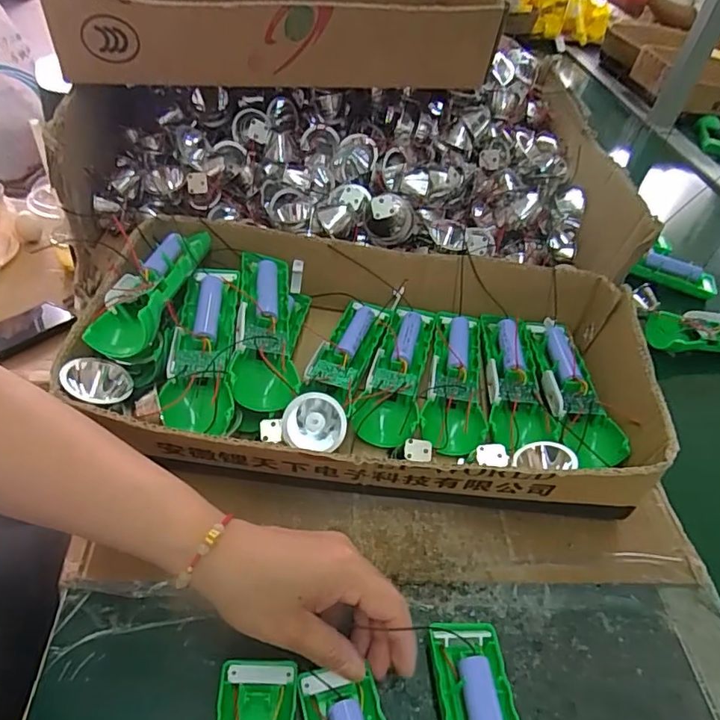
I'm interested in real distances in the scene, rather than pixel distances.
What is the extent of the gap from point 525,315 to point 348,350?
17.5cm

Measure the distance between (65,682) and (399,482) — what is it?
0.229 meters

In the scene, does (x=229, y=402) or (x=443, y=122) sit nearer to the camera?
(x=229, y=402)

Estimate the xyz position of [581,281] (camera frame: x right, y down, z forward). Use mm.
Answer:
(190, -64, 471)

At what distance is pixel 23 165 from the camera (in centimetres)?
147.6

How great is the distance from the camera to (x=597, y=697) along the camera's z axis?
0.299 m

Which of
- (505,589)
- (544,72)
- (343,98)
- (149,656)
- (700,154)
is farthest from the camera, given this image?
(700,154)

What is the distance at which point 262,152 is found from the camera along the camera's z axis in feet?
1.803

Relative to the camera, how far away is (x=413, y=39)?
1.619 ft

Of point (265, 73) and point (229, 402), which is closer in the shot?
point (229, 402)

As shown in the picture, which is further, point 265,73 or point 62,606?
point 265,73

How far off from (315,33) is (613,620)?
50.7 cm

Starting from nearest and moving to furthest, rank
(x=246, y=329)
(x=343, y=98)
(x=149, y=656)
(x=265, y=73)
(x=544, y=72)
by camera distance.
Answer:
(x=149, y=656) < (x=246, y=329) < (x=265, y=73) < (x=343, y=98) < (x=544, y=72)

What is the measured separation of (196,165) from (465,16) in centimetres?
27.1

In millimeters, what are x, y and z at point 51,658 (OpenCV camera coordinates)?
(-178, 173, 287)

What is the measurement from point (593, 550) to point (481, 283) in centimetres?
24.4

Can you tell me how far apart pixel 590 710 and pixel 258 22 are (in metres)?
0.547

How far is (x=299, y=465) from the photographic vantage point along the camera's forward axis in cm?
34.6

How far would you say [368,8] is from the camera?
46.7 cm

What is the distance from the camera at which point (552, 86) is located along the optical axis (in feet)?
2.077

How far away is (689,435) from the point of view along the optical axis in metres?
0.539

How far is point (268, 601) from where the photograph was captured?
25.9cm

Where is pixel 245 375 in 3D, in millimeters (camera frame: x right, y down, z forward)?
(-88, 14, 400)
